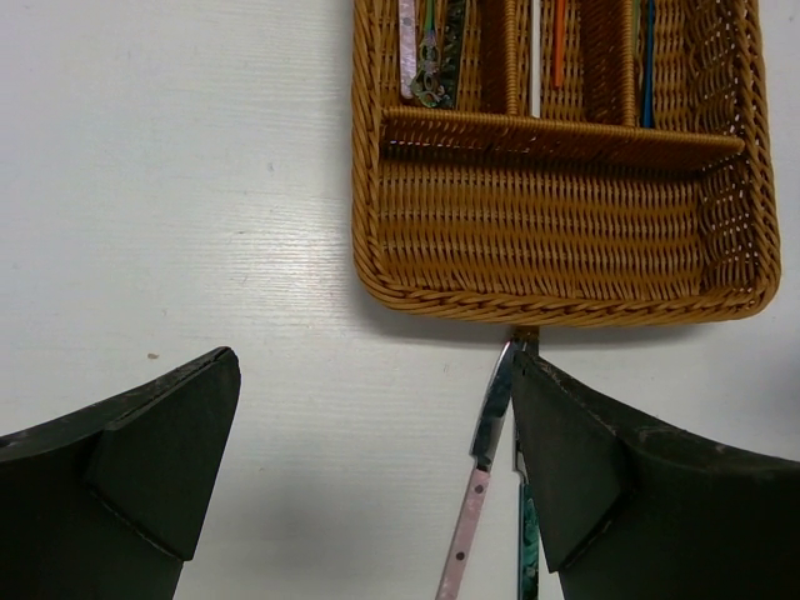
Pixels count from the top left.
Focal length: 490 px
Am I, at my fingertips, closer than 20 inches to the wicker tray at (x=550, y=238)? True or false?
True
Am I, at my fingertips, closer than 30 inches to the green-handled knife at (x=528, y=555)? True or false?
True
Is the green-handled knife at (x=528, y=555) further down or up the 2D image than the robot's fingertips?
Down
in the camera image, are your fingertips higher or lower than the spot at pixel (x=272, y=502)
Higher
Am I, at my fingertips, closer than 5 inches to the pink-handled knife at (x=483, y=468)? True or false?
False
